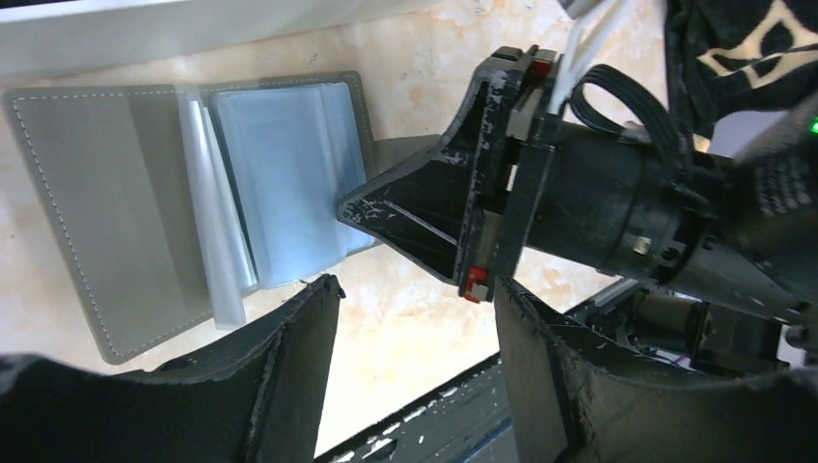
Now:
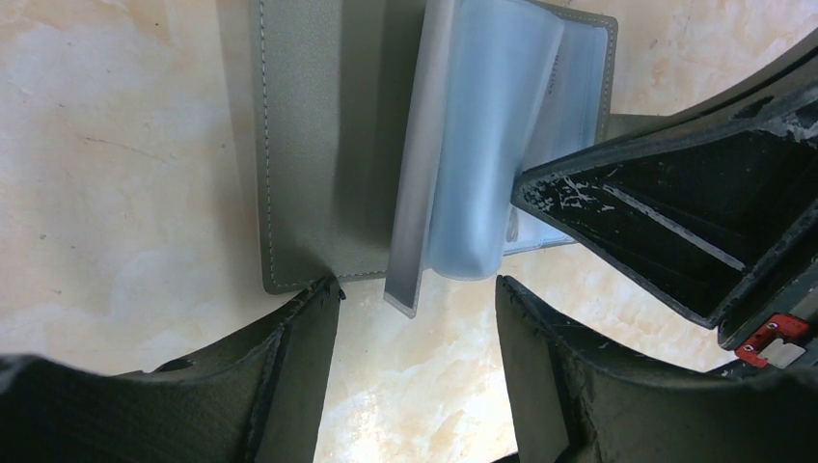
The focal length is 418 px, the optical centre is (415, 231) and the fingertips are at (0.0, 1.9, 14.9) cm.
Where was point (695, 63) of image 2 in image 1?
[449, 82]
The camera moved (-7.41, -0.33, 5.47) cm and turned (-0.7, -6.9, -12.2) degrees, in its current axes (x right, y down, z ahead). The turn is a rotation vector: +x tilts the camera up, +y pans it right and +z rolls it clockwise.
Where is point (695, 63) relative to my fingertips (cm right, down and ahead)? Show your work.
In image 1: (449, 82)
Lens distortion: small
Without the rotation = (449, 82) rotated by (0.7, 6.9, 12.2) degrees = (533, 89)
Parallax in x = 533 − 695 = -162 px
Pixels from centre = 533 − 415 = 118 px
Depth = (focal length × move right − pixels from centre × move ahead) / parallax = (418 × (-7.41) − 118 × 5.47) / (-162) = (-3097.38 − 645.46) / (-162) = -3742.84 / (-162) = 23.1 cm
Right of the camera ≈ 15.7 cm
Down from the camera ≈ -9.4 cm
From the fingertips = (right, down, depth) − fingertips = (15.7, -9.4, 23.1) − (0.0, 1.9, 14.9) = (15.7, -11.3, 8.2) cm
Between the fingers? no
